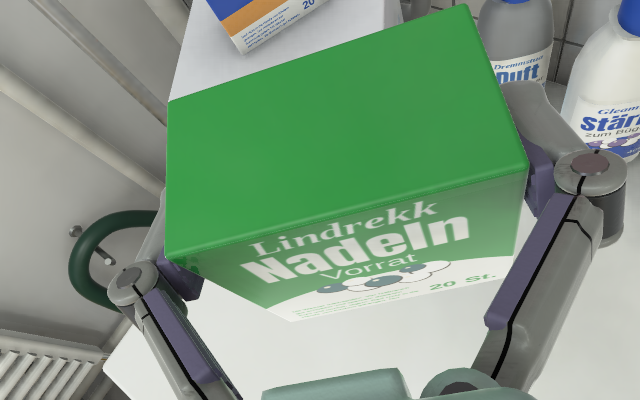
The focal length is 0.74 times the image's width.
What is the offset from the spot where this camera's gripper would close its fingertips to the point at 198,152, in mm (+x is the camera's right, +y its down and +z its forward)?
(-36, -2, -15)

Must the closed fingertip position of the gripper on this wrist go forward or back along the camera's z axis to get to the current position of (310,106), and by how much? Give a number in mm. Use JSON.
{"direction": "back", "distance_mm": 20}

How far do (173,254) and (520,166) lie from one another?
74mm

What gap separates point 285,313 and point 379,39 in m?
0.094

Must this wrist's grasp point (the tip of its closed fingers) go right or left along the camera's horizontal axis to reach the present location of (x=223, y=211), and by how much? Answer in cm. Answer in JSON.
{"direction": "left", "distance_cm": 2.8}

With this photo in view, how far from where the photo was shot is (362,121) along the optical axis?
103 mm

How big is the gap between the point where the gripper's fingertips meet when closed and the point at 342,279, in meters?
0.032

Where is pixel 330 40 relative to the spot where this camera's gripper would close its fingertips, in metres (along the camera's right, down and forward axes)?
(0.001, -0.096, 0.185)

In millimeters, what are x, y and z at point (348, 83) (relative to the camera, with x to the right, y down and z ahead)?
(7, -27, 109)

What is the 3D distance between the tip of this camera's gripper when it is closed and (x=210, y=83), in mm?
230

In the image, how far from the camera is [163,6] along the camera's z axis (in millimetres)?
797

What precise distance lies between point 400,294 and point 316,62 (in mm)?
83

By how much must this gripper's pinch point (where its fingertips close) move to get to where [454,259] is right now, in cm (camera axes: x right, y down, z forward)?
(3.1, 2.6, 0.3)

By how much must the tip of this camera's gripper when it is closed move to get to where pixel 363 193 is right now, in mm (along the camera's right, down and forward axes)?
(3, 8, -33)

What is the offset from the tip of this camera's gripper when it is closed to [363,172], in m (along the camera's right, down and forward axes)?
(0.003, 0.004, -0.031)

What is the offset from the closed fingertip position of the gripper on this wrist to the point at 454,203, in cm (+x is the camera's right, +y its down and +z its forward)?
(2.2, 1.0, -3.1)

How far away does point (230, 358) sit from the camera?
18.69 inches

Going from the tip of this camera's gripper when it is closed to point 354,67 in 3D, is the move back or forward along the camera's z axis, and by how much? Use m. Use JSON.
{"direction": "back", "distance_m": 0.019}

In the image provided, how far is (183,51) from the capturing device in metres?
0.353

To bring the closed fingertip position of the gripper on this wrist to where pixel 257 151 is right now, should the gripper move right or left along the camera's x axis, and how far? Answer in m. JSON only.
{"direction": "left", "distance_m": 0.021}
